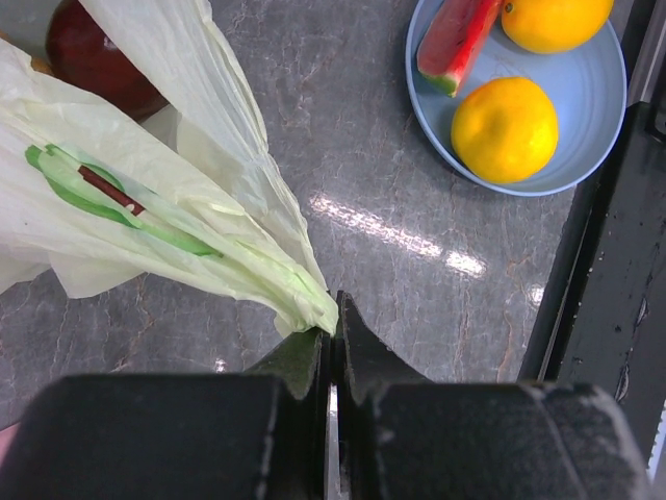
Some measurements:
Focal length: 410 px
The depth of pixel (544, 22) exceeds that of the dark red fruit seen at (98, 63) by 0.085 metres.
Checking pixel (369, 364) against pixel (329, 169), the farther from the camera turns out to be pixel (329, 169).
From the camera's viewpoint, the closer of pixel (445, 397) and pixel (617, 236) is pixel (445, 397).
